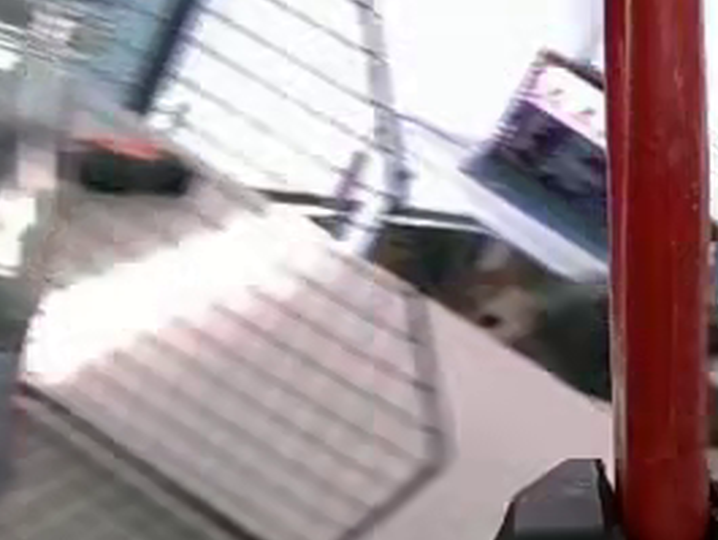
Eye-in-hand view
Operator: depth of the opener seen at (657, 253)
I need it in inches. Tell me briefly.
Robot: Depth: 2.9 inches.
Operator: is the spot at (12, 240) more distant from the lens than the spot at (651, 118)
Write 1 for yes and 0 for no.
Robot: 1
Operator: Which lies at a shorter distance from the camera: the spot at (697, 82) or the spot at (25, 264)? Tell me briefly.
Robot: It looks like the spot at (697, 82) is nearer.
Operator: What is the distance between the camera and the spot at (692, 101)? I need it in inches. Tell me briefly.
Robot: Looks like 2.9 inches.
